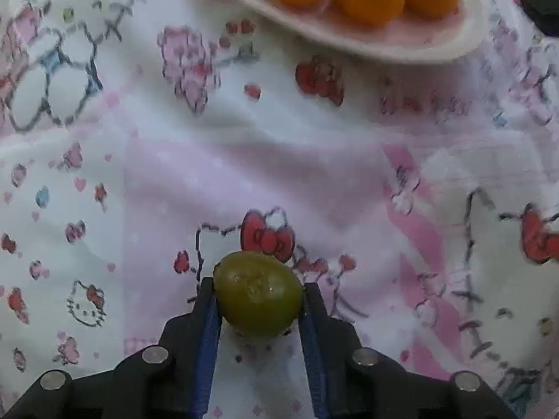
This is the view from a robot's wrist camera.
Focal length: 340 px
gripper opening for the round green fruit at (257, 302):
29 mm
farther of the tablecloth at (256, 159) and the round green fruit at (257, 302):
the tablecloth
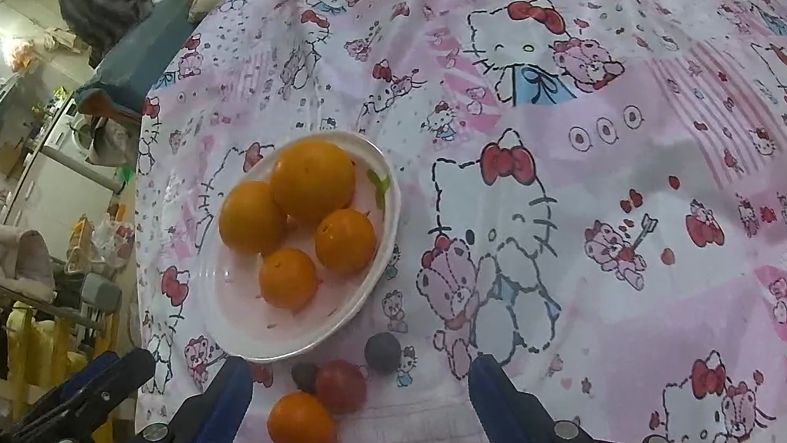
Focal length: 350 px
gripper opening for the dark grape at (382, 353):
23 mm
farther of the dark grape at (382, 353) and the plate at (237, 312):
the plate
